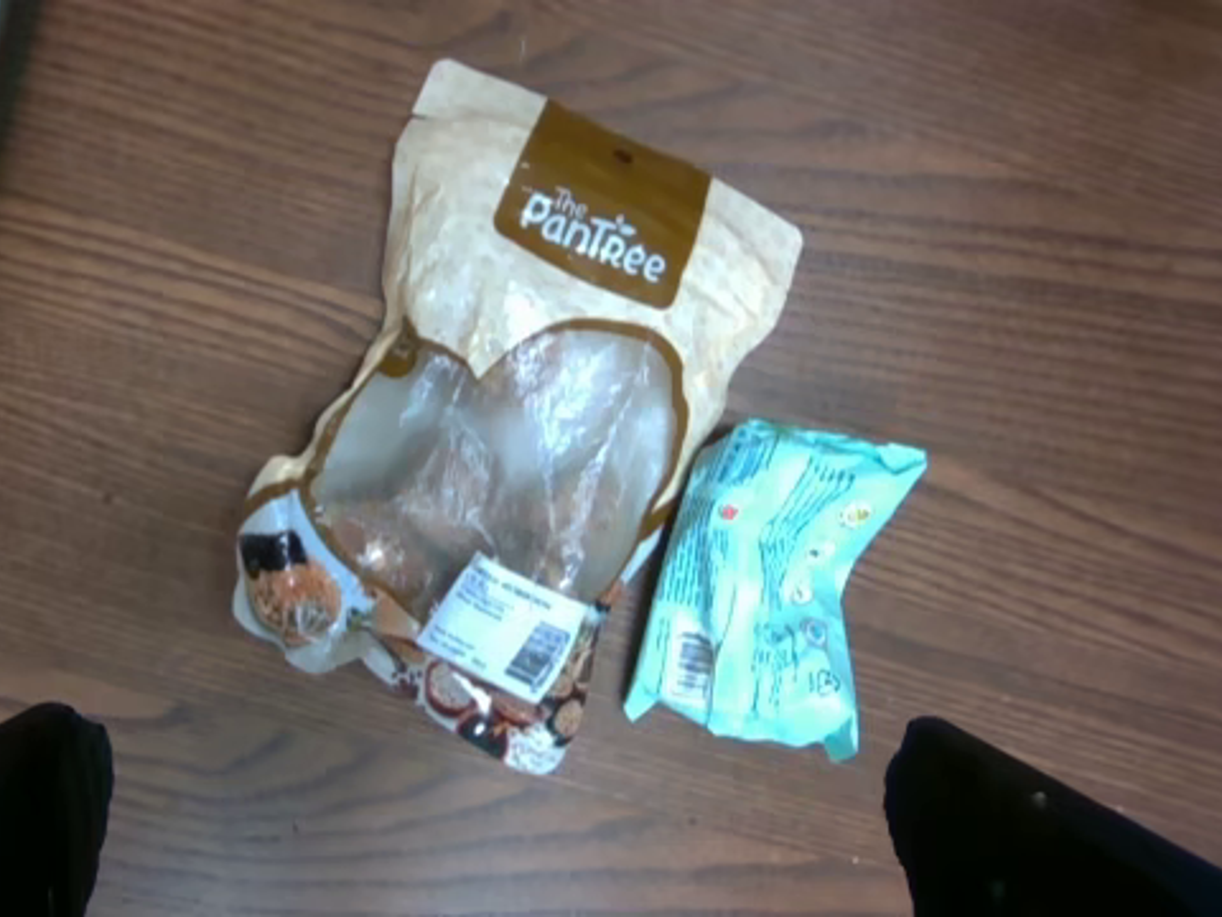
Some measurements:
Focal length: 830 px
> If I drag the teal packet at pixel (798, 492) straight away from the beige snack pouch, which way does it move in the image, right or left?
right
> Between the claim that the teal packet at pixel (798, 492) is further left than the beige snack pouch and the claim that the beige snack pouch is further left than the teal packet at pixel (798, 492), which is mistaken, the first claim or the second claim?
the first claim
